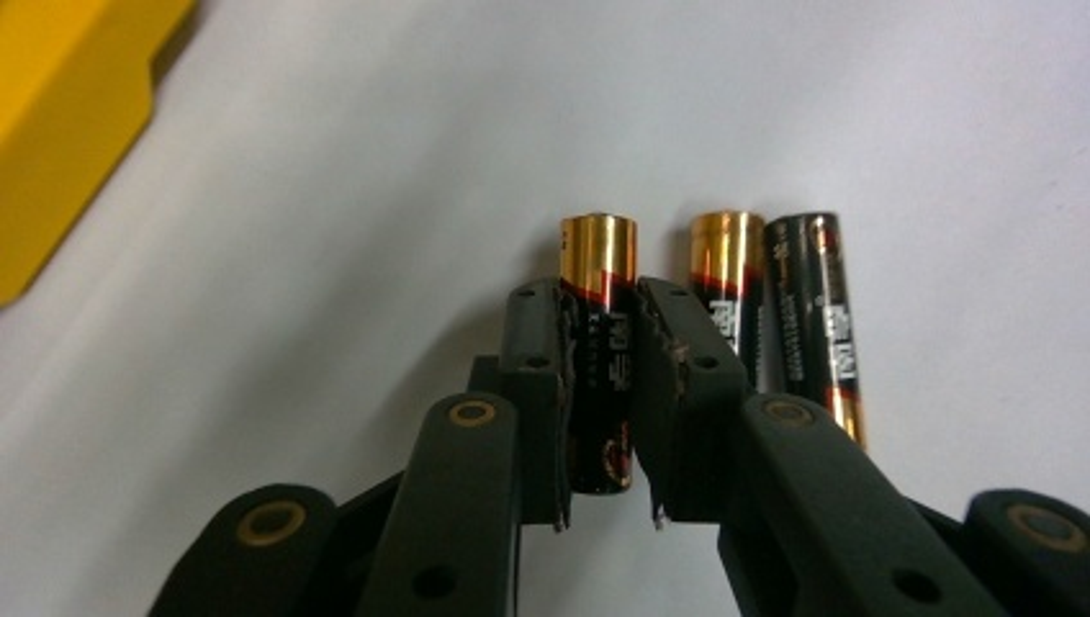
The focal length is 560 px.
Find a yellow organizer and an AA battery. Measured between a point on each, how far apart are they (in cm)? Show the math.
Yellow organizer: pixel (80, 44), depth ≈ 9.9 cm
AA battery: pixel (600, 235), depth ≈ 9.1 cm
Offset across the image ≈ 9.9 cm
Depth offset = 9.9 - 9.1 = 0.8 cm
Straight-line distance = √(offset across the image² + depth offset²) = √(9.9² + 0.8²) = 9.9 cm
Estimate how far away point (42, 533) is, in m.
0.115
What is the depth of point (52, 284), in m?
0.119
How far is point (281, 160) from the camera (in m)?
0.121
